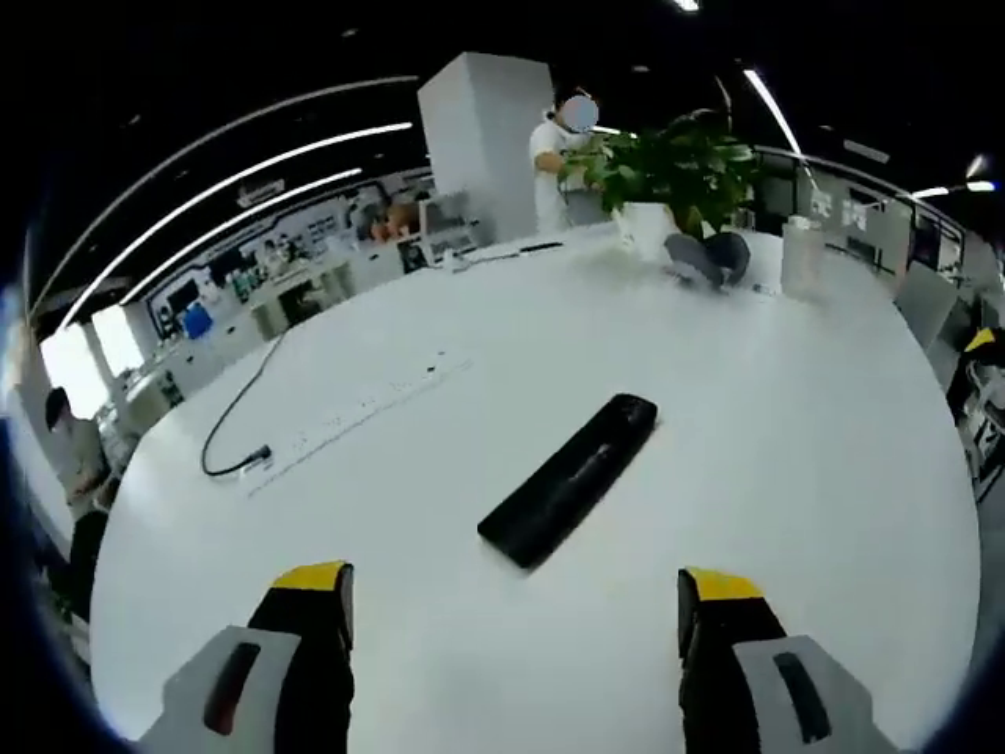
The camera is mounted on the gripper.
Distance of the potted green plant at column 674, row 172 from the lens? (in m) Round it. ~0.41 m
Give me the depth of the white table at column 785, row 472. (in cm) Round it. ~17 cm
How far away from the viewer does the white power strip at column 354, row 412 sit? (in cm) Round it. ~31 cm
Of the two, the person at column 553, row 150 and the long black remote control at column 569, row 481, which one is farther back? The person
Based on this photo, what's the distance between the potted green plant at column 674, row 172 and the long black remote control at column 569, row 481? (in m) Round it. ~0.53 m
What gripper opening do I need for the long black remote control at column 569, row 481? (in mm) ~41 mm
